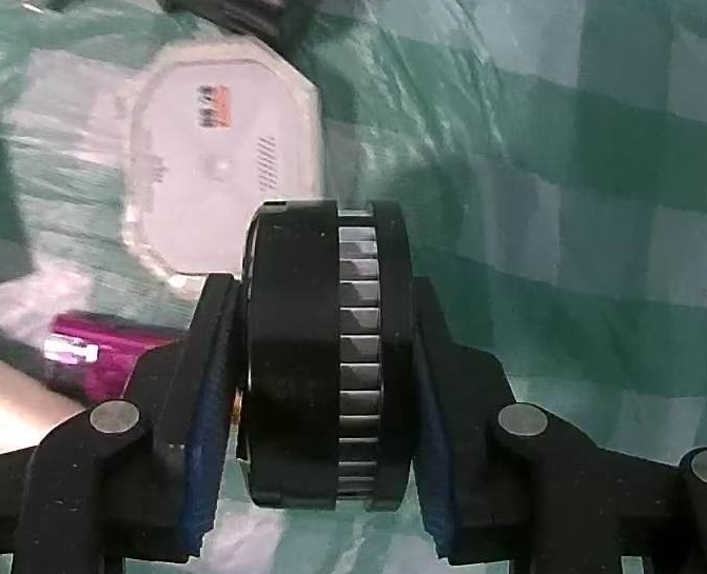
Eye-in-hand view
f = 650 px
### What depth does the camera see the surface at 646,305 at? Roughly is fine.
19cm

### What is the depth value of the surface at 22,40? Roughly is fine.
17cm

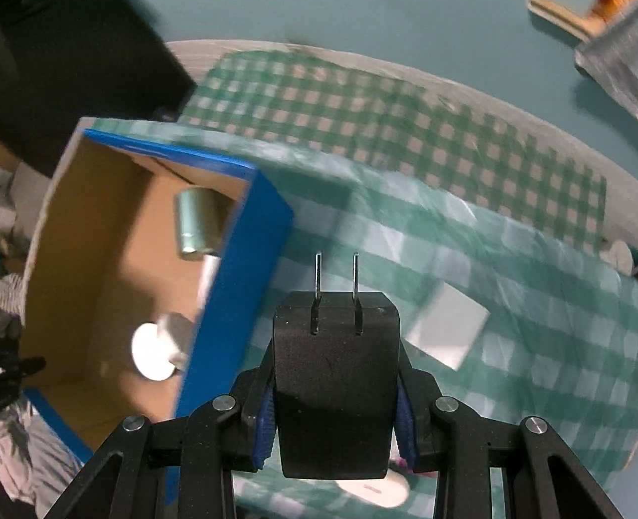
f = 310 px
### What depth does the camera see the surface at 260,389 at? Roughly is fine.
8cm

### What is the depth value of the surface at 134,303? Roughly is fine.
31cm

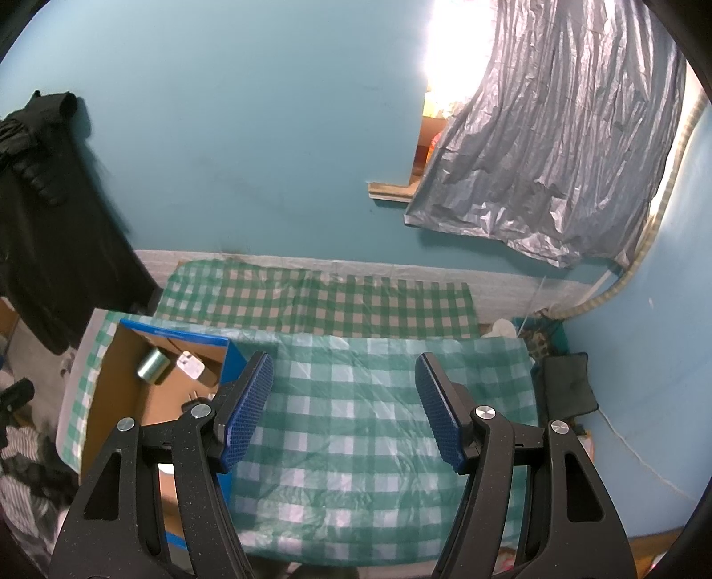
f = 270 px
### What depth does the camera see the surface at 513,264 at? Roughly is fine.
88cm

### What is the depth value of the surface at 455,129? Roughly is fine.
49cm

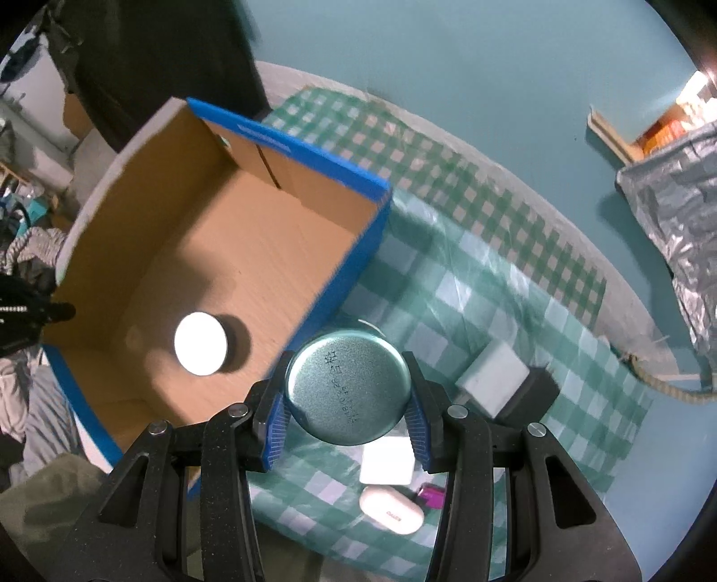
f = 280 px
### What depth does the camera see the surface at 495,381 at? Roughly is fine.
22cm

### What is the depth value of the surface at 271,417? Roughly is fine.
7cm

